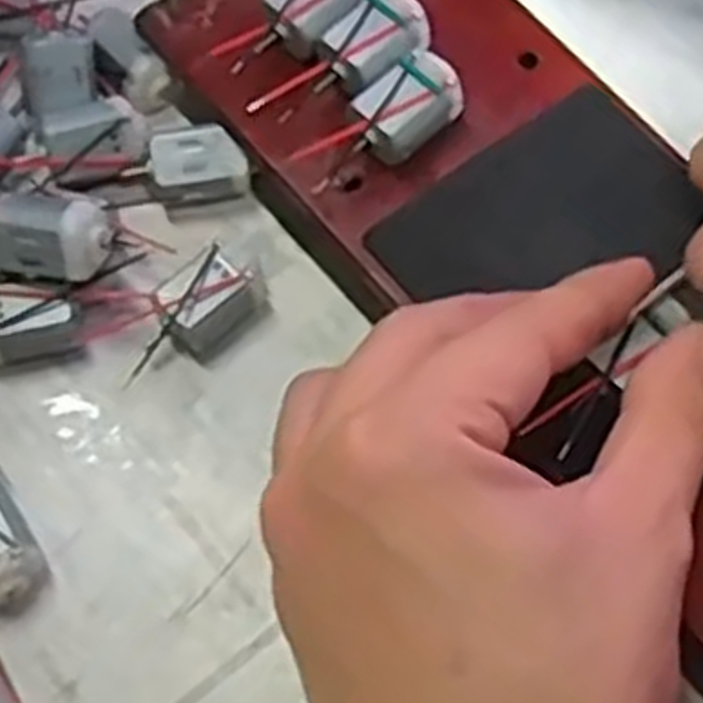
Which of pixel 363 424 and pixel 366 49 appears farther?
pixel 366 49

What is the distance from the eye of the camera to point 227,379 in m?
0.32

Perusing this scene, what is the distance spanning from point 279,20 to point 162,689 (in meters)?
0.17

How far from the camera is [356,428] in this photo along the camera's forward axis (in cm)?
22.6

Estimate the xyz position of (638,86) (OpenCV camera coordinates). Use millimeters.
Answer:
(84, -77, 362)

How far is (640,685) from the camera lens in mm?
216

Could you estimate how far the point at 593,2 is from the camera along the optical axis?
37.3 centimetres

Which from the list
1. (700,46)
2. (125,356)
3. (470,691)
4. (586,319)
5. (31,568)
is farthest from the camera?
(700,46)

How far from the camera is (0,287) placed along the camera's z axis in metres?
0.32

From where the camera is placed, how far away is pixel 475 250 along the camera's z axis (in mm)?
313

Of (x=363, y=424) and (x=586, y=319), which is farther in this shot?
(x=586, y=319)

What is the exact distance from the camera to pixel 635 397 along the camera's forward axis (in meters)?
0.27

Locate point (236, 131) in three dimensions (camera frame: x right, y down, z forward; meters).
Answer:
(-0.030, -0.057, 0.328)

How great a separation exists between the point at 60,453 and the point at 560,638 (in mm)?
151

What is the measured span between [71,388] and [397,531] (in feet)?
0.44

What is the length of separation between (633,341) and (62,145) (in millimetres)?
155

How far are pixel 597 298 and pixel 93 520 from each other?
0.14 metres

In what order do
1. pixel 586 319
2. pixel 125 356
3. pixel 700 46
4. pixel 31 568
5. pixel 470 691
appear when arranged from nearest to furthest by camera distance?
pixel 470 691, pixel 586 319, pixel 31 568, pixel 125 356, pixel 700 46

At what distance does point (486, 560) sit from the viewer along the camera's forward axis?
214 millimetres

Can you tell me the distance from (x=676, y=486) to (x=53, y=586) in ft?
0.49

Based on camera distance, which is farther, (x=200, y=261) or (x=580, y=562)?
(x=200, y=261)

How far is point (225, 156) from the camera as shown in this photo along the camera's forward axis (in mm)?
332

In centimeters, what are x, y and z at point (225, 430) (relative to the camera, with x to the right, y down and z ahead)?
(-3.2, 2.0, 31.7)
